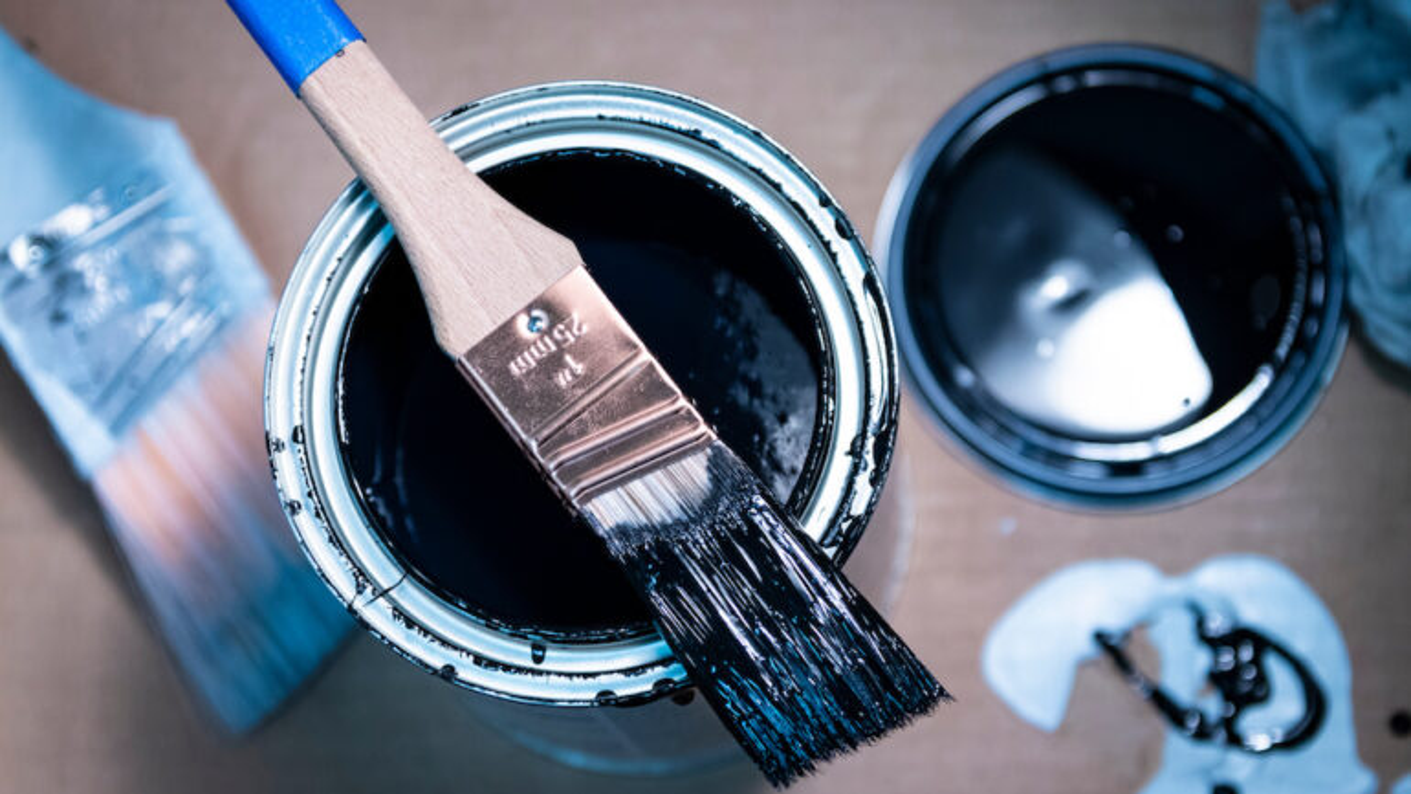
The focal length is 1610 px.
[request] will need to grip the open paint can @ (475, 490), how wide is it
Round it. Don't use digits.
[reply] ten centimetres
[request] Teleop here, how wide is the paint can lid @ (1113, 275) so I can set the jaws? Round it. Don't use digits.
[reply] nine centimetres
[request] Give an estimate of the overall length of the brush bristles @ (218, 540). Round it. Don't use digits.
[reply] seven centimetres
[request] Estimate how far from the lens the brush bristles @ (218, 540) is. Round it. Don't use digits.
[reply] thirty-two centimetres
